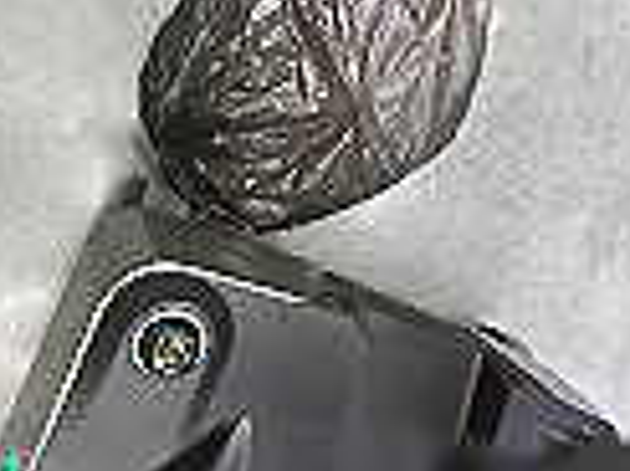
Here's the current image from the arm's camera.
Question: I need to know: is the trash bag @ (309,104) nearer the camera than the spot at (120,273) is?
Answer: no

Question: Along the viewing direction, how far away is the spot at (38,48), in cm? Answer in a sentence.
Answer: I'd estimate 52.4 centimetres.

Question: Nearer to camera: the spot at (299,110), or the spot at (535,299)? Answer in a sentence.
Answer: The spot at (299,110) is the nearer one.

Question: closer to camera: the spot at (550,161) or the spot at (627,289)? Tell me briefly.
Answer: Going with the spot at (550,161).

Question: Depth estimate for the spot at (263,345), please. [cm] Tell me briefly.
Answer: Roughly 37.6 centimetres.

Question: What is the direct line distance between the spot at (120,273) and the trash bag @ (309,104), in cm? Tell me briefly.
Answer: Around 22.0 centimetres.

